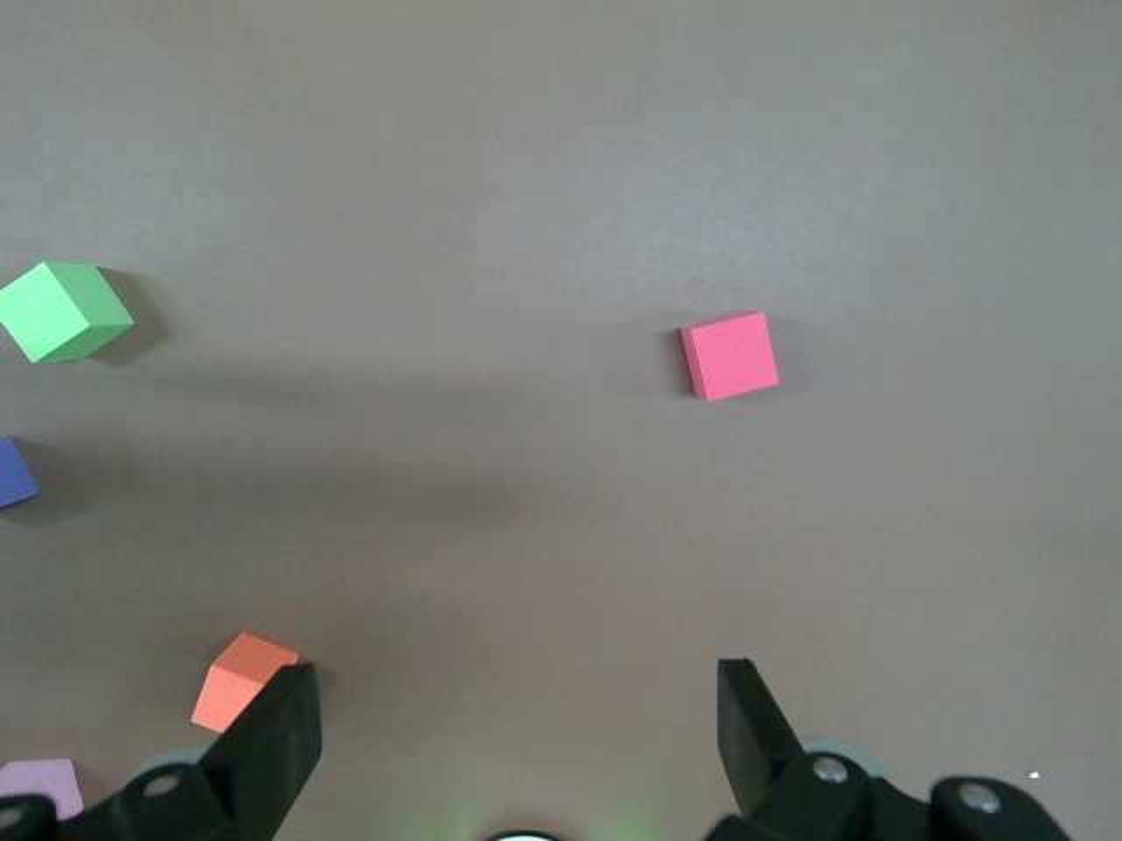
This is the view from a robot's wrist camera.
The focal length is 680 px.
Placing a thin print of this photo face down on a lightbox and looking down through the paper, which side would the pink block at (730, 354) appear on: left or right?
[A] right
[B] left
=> B
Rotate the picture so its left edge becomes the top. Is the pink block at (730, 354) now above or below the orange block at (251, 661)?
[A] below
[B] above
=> A
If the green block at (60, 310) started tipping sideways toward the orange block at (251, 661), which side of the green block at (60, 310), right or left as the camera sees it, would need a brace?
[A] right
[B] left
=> A
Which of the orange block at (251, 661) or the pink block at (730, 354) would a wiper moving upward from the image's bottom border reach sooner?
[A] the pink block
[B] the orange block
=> B
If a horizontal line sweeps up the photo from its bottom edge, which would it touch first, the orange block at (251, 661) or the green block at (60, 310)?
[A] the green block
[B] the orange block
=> B
